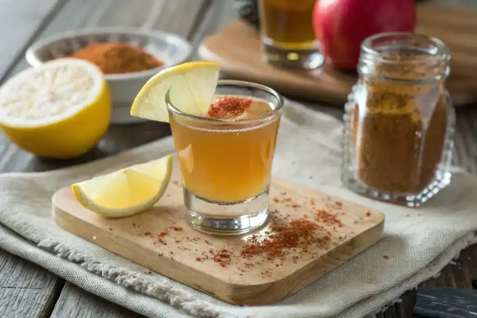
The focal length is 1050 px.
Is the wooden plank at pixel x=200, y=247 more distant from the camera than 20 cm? yes
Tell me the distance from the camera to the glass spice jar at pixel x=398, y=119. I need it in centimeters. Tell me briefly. 51.2 cm from the camera.
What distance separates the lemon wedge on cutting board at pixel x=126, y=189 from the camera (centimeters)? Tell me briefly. 49.4 cm or so.
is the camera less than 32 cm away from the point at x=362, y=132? no
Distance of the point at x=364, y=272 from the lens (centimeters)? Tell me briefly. Somewhere near 46.3 cm.
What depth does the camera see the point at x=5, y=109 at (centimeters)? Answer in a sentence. The depth is 56.0 cm.
